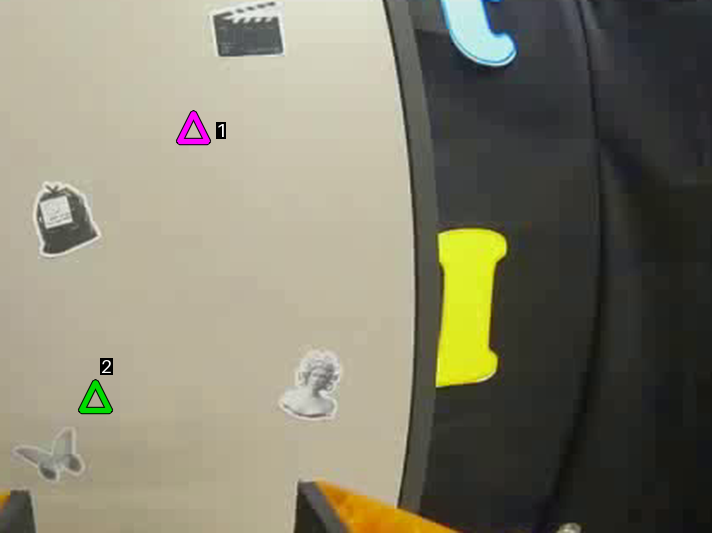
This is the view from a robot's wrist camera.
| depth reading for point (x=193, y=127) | 32.6 cm |
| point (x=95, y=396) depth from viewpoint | 32.1 cm |
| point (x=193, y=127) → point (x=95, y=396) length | 20.7 cm |
